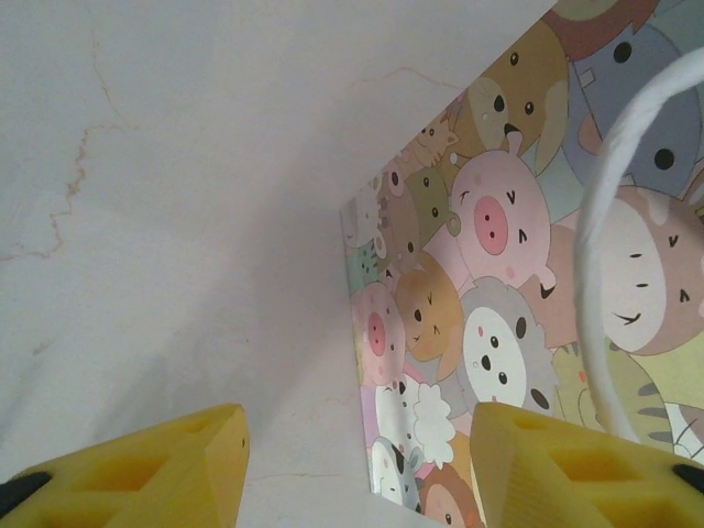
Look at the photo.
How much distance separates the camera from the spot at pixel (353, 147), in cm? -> 35.8 centimetres, roughly.
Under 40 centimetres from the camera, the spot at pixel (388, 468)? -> Yes
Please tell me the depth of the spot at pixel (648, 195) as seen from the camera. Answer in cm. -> The depth is 11.5 centimetres.
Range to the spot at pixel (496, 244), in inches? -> Somewhere near 6.7 inches.
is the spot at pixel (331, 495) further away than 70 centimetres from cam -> No
